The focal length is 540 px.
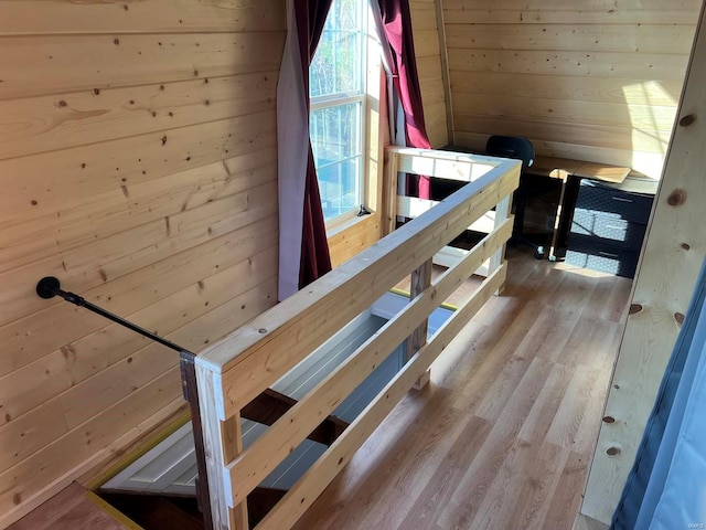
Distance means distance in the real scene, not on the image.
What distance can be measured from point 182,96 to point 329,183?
1.36m

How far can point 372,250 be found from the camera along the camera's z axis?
1766mm

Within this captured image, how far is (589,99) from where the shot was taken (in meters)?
3.50

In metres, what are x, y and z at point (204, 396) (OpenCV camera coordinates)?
(-0.34, 0.30, 1.22)

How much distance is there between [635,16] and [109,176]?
9.31 feet

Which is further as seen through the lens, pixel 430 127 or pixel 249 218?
pixel 430 127

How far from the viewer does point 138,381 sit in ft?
6.93

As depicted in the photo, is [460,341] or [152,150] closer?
[152,150]

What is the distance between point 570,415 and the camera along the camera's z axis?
231 cm

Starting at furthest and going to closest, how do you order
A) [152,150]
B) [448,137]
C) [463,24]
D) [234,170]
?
[448,137]
[463,24]
[234,170]
[152,150]

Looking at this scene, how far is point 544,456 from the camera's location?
209 centimetres

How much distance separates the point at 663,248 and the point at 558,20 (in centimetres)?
237

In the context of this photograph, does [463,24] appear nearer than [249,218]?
No

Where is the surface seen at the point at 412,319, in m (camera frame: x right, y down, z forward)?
(0.23, 0.21, 2.11)

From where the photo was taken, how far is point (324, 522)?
71.6 inches

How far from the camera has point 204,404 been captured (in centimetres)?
123

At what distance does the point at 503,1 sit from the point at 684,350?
2.79 metres

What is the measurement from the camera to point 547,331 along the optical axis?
2.97 meters

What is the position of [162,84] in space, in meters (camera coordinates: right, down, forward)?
(-0.66, -0.63, 1.88)

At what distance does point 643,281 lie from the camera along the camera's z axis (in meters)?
1.39

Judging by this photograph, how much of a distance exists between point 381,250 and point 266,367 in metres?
0.62

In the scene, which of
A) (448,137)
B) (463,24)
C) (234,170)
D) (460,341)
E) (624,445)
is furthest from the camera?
(448,137)

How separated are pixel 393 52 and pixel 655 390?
2.38 metres
